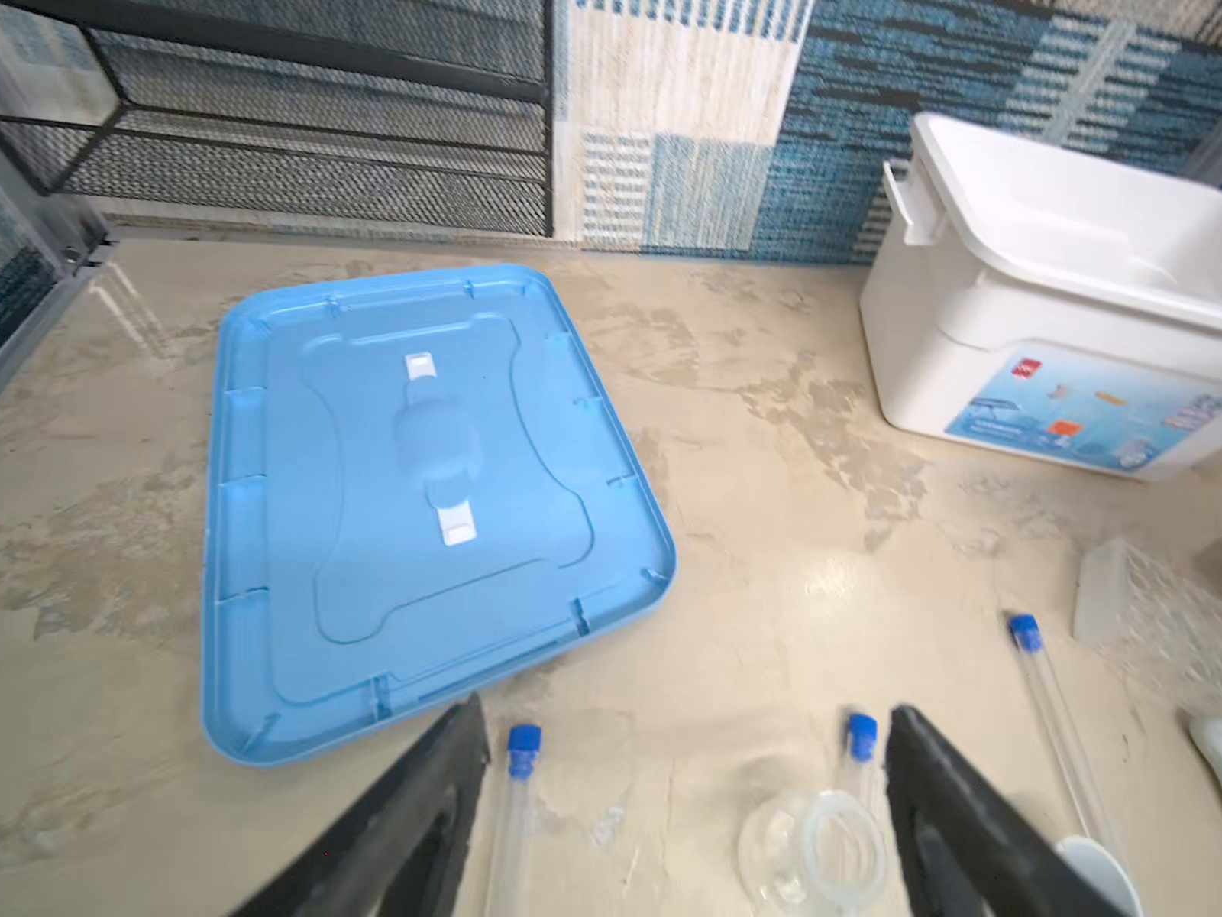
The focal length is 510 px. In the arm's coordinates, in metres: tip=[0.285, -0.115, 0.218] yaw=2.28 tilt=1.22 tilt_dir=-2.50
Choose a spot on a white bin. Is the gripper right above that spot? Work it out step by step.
White bin: pixel (1097, 316)
Going straight down, the gripper lands at: (602, 869)
Offset right in the image ≈ 0.291 m
Offset up in the image ≈ 0.256 m
Image right, in the arm's axes = (cos(yaw), sin(yaw)) = (cos(2.28), sin(2.28)) = (-0.651, 0.759)
Image up, in the arm's axes = (-sin(yaw), cos(yaw)) = (-0.759, -0.651)
Move = offset right × image right + offset up × image up = 0.291 × (-0.651, 0.759) + 0.256 × (-0.759, -0.651) = (-0.384, 0.054) m
New position = tip + move = (0.285, -0.115) + (-0.384, 0.054) = (-0.099, -0.061) m
Distance to move = √((-0.384)² + 0.054²) = 0.388 m
Lined up (within 0.02 m)? 0.388 ≥ 0.02, so no
